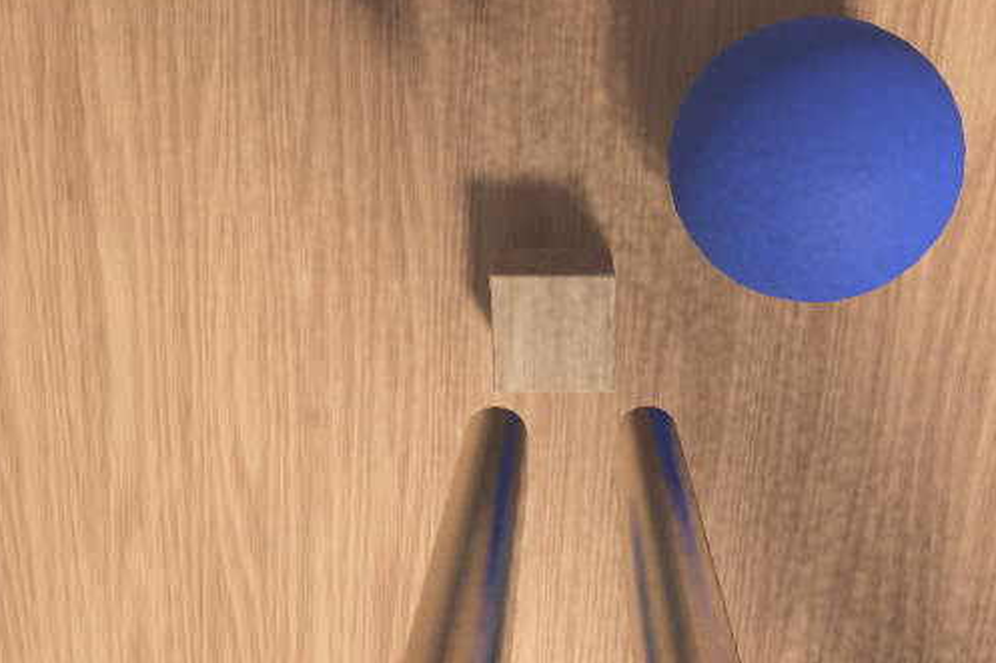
**How far left or right of the fingertips is the ball located at (816, 159) in inches?**
right 1.9 in

**From fingertips to the block located at (554, 319), what's the distance in inches?**
roughly 2.9 in

**In the image, to point at the ball located at (816, 159), up or down for the end effector?**
up

**How far must you still advance to be level with the point at (750, 379) in inches?**
roughly 4.0 in

**Specify the displacement of the fingertips to the point at (800, 465), resolved along the gripper's left-right, up-down and forward-back axes. [inches]**
right 2.8 in, then down 2.4 in, then forward 4.0 in

